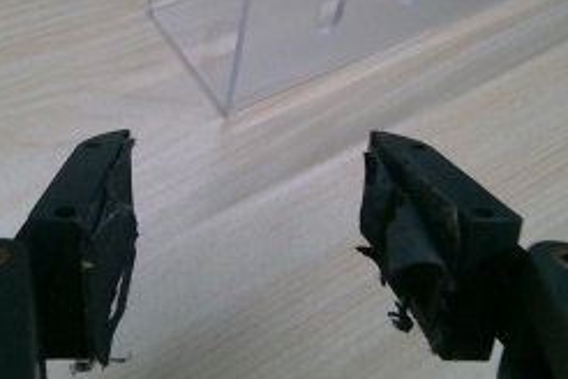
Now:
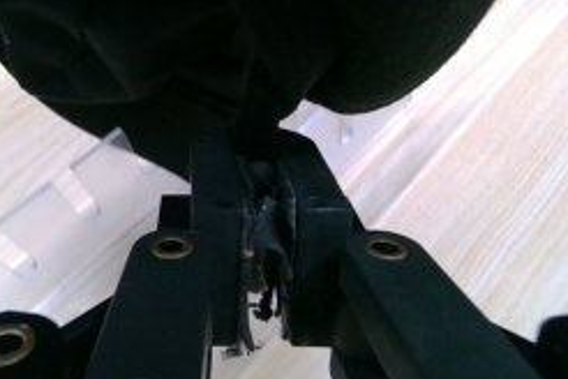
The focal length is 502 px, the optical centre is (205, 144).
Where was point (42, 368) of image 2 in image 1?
on the gripper
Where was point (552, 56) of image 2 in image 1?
out of view
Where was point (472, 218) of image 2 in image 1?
out of view
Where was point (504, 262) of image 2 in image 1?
out of view
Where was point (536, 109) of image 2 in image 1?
out of view
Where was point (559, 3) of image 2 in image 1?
out of view
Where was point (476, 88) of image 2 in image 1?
out of view
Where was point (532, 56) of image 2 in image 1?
out of view
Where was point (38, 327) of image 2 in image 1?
on the gripper
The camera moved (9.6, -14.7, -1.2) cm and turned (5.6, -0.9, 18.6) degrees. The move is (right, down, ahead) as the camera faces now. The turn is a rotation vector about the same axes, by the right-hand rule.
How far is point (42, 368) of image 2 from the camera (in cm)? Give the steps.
Match in image 1: it moves with the camera, so can't triangulate
Estimated depth ≈ 5.4 cm
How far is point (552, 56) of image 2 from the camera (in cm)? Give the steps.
Match in image 1: out of view, so can't triangulate
Estimated depth ≈ 32.0 cm
